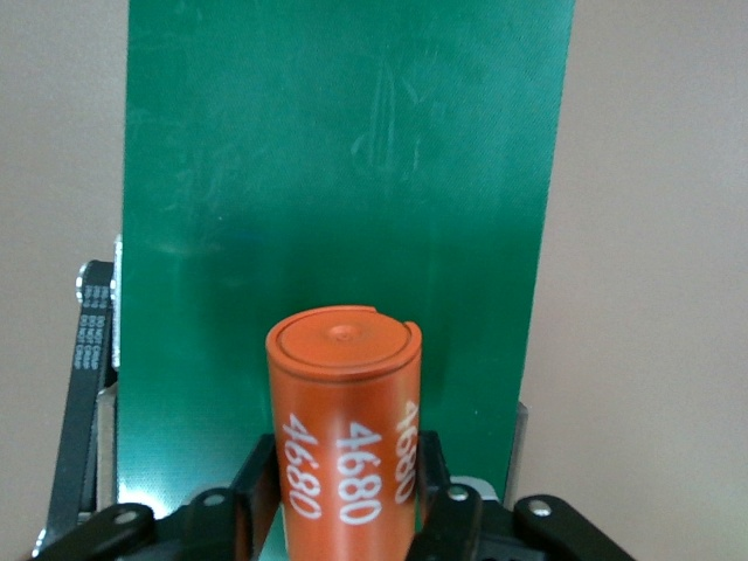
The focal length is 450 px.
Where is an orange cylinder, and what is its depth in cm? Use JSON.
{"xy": [344, 362], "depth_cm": 11.4}
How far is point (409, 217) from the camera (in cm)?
16.3
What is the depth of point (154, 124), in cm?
14.6
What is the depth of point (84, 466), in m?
0.170
